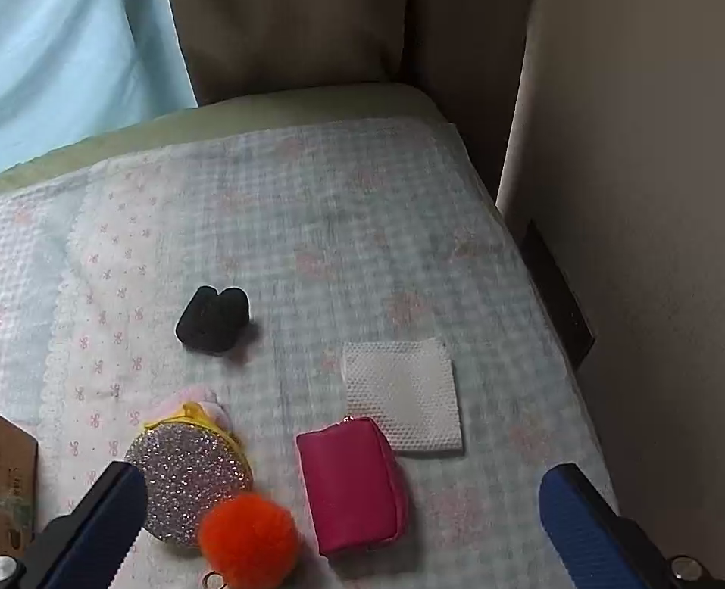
**Need to know how much deeper pixel (449, 97) is than pixel (218, 156).
A) 11.0 inches B) 5.7 inches**
B)

**I'm trying to figure out how much farther back pixel (203, 259) is than pixel (410, 335). Any idea?
A) 9.5 inches B) 2.7 inches C) 4.1 inches D) 6.3 inches**
B)

**Depth estimate for pixel (132, 127), please.
A) 57.7 inches B) 6.3 inches C) 13.1 inches D) 27.5 inches**
D)

**Estimate the distance between the camera and pixel (676, 109).
A) 9.7 inches B) 4.1 inches C) 14.9 inches D) 6.3 inches**
C)

**What is the depth value of pixel (522, 51)?
A) 26.2 inches B) 42.6 inches**
A)

**Not the pixel distance, the real one: how far is pixel (218, 156) from pixel (410, 335)?
A) 27.7 inches B) 15.2 inches**
B)

